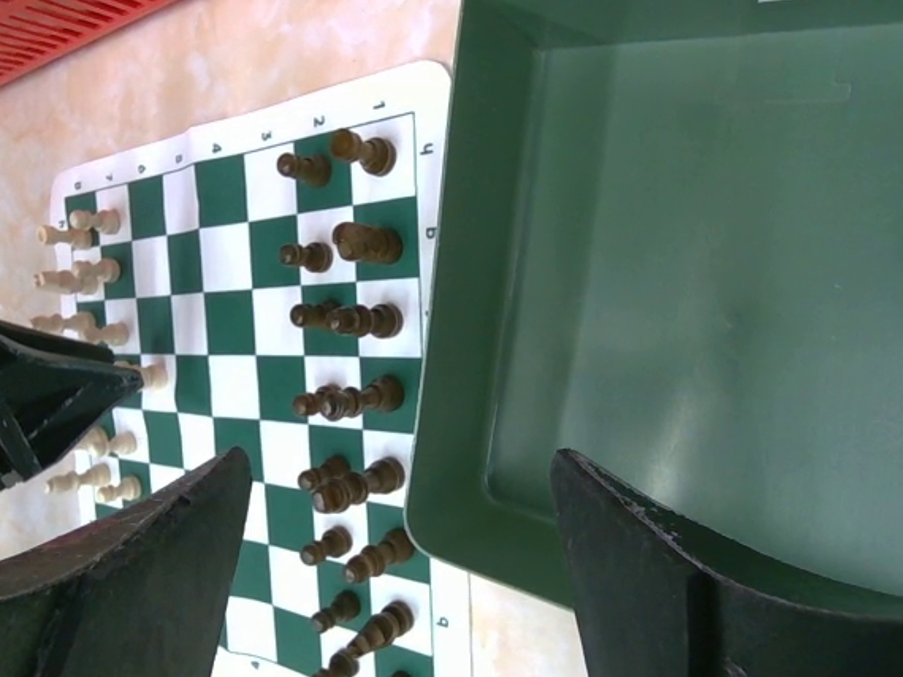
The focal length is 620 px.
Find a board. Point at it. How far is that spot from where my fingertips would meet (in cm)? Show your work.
Where the fingertips would meet: pixel (400, 463), depth ≈ 14.9 cm
Board: pixel (203, 295), depth ≈ 37.0 cm
Forward = object depth − fingertip depth = 37.0 − 14.9 = 22.1 cm
Right of the fingertips ≈ -12.3 cm
Down from the fingertips ≈ -7.0 cm
Distance = √(forward² + right² + down²) = √(22.1² + (-12.3)² + (-7.0)²) = 26.2 cm
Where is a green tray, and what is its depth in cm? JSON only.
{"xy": [678, 275], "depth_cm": 22.7}
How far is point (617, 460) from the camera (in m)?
0.247
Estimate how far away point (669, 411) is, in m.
0.234
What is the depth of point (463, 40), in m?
0.202
